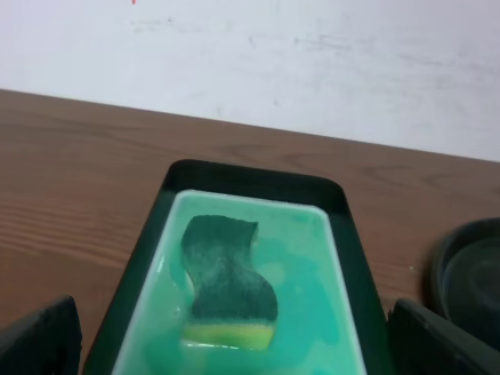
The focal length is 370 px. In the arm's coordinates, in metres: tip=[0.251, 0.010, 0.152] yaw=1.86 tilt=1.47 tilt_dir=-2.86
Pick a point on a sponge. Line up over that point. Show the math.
Sponge: at (233, 317)
Where the gripper would land: below the picture
Gap right in the picture ≈ 0.017 m
Gap up in the picture ≈ 0.105 m
Picture right, in the arm's axes = (cos(yaw), sin(yaw)) = (cos(1.86), sin(1.86)) = (-0.285, 0.958)
Picture up, in the arm's axes = (-sin(yaw), cos(yaw)) = (-0.958, -0.285)
Move = gap right * picture right + gap up * picture up = 0.017 * (-0.285, 0.958) + 0.105 * (-0.958, -0.285) = (-0.105, -0.014) m
Target = tip + move = (0.251, 0.010) + (-0.105, -0.014) = (0.146, -0.004) m
Length of the move = sqrt((-0.105)^2 + (-0.014)^2) = 0.106 m
Lined up before the move (within 0.02 m)? 0.106 >= 0.02, so no
